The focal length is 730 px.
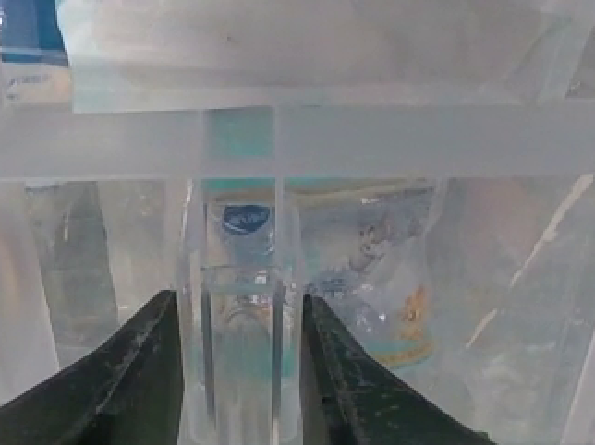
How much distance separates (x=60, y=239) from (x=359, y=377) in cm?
18.0

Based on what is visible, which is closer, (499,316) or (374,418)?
(374,418)

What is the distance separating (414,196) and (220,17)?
0.13 meters

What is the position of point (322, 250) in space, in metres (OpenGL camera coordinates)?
(0.008, -0.009, -0.229)

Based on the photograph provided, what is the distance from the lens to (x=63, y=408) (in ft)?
0.30

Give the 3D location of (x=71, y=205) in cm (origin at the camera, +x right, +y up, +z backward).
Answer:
(-8.1, 0.6, -25.5)

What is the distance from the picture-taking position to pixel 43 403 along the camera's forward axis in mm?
86

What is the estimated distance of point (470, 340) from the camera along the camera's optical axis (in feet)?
1.05

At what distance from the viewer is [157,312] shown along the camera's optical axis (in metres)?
0.14

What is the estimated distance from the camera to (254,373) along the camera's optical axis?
0.15 m

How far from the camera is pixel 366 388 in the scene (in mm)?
106

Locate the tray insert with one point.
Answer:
(237, 146)

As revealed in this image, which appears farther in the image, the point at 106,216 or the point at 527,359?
the point at 527,359

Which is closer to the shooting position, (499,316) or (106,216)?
(106,216)

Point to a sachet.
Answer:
(377, 270)

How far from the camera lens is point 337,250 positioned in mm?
230

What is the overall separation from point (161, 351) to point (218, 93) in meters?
0.05

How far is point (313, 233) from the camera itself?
0.742 feet

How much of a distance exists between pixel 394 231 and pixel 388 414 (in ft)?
0.48
